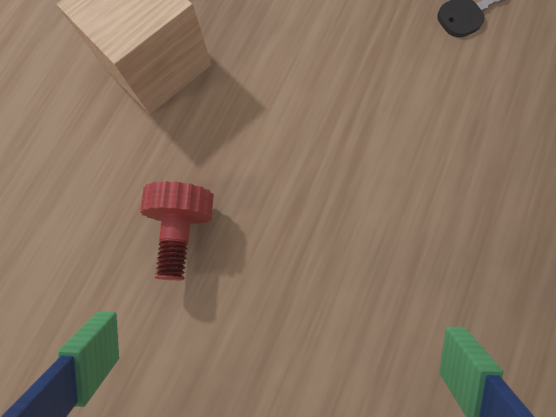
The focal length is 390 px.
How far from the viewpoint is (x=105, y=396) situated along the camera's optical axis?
0.682 feet

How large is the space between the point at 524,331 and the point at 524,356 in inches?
0.52

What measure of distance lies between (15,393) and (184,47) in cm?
21.5

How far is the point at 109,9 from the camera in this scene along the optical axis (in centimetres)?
20.8

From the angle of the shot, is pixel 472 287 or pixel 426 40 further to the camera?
pixel 426 40

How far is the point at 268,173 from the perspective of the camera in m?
0.238

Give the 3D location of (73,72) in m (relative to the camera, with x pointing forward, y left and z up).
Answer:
(0.261, 0.138, 0.092)

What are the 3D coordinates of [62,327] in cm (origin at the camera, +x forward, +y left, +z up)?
(21.8, 12.1, -6.7)

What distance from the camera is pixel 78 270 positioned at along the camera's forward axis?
0.226m

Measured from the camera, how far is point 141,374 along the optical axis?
0.210 m

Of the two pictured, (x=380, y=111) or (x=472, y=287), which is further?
(x=380, y=111)

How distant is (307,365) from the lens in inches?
8.24

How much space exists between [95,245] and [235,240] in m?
0.083

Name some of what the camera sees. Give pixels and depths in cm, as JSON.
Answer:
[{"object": "block", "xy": [142, 43], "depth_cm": 20.3}, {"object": "key", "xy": [463, 16], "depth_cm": 26.0}, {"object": "bolt", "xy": [175, 221], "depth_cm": 20.4}]

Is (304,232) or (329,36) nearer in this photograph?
(304,232)

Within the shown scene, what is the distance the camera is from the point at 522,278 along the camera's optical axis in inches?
8.59

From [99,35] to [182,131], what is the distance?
0.069 meters

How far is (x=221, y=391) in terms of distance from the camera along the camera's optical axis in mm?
207
